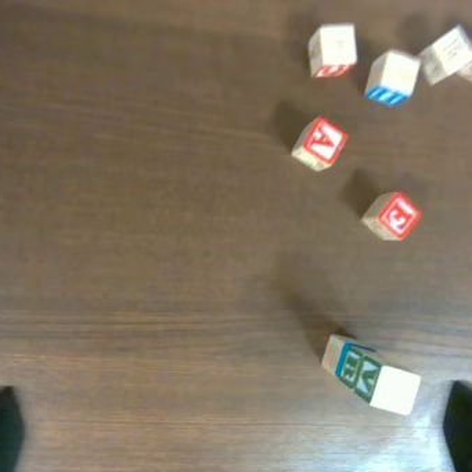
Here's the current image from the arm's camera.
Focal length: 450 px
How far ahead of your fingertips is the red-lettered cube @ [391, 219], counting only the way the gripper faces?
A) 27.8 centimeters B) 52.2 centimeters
A) 27.8 centimeters
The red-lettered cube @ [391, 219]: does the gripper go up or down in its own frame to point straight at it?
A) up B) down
B) down
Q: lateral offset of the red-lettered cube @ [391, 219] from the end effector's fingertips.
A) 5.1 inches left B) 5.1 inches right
B) 5.1 inches right
